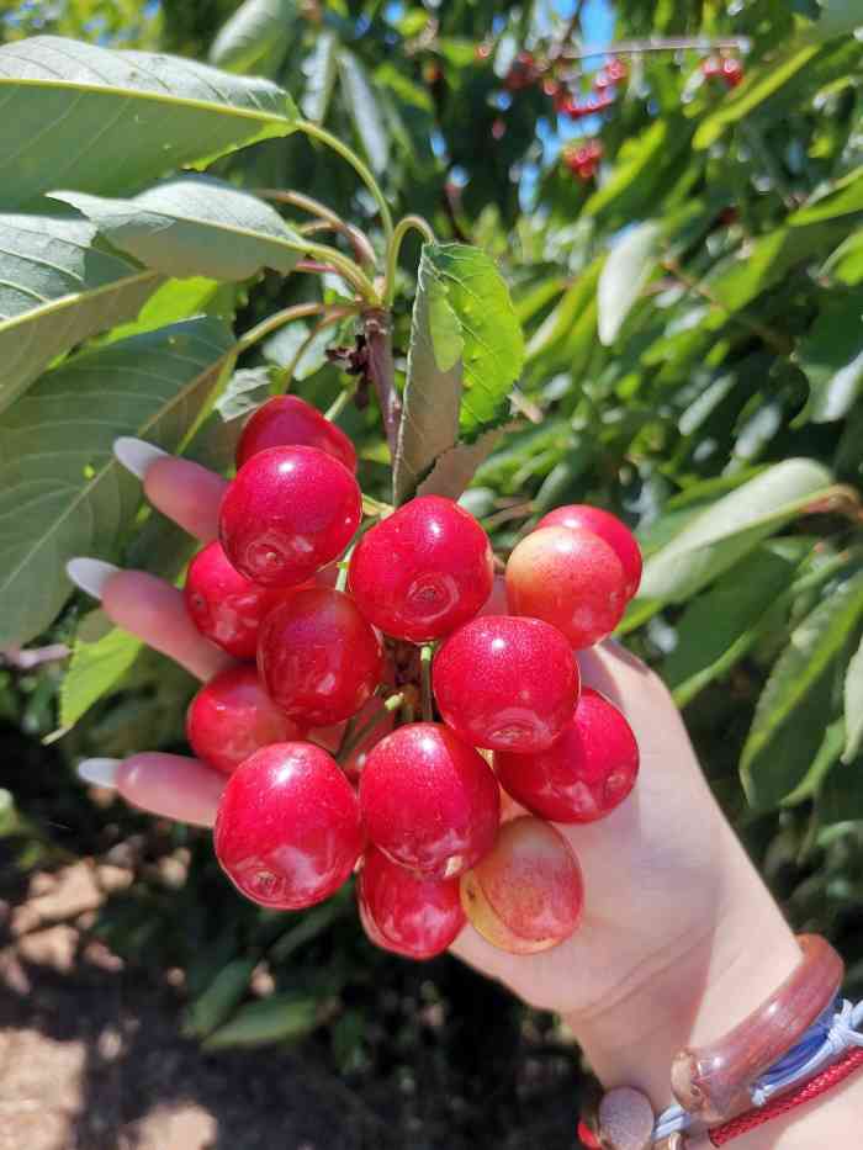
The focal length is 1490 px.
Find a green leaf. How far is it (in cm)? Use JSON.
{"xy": [195, 229], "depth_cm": 24.8}
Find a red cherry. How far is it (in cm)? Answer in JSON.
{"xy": [287, 827], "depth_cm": 22.8}
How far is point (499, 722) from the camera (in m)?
0.227
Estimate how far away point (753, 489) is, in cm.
29.7
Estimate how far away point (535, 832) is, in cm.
24.4
